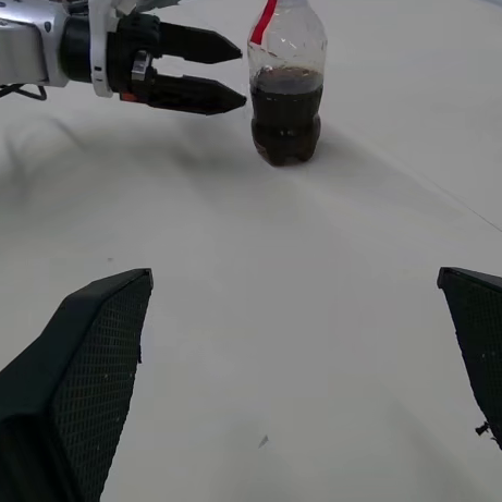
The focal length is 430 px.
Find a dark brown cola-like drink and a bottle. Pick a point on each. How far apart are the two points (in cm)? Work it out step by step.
Dark brown cola-like drink: at (285, 94), depth ≈ 32.7 cm
Bottle: at (288, 34), depth ≈ 30.9 cm
Gap across the image ≈ 3.8 cm
Depth gap = 32.7 - 30.9 = 1.8 cm
Straight-line distance = sqrt(gap across the image^2 + depth gap^2) = sqrt(3.8^2 + 1.8^2) = 4.2 cm
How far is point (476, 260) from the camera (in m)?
0.287
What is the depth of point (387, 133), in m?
0.401
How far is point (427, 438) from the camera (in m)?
0.197
